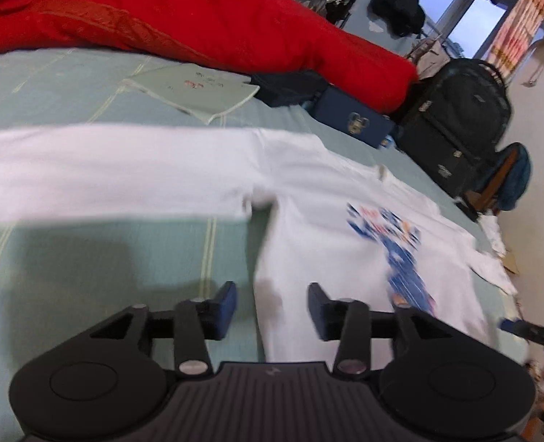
- Which one is closer to the lens, the spot at pixel <232, 55> or the spot at pixel <217, 156>, in this image? Reply in plain English.
- The spot at pixel <217, 156> sits closer.
- Estimate the camera's range to the spot at pixel <182, 49>. Reply in plain English.
- About 416mm.
- I'd like the distance from the camera to the spot at pixel <346, 271>. Reply in plain English.
- 253mm.
- Is the spot at pixel <327, 4> more distant from the camera than 800mm? True or false?
- true
- In this image, which is closer: the spot at pixel <389, 35> or the spot at pixel <389, 93>? Reply in plain English.
- The spot at pixel <389, 93> is nearer the lens.
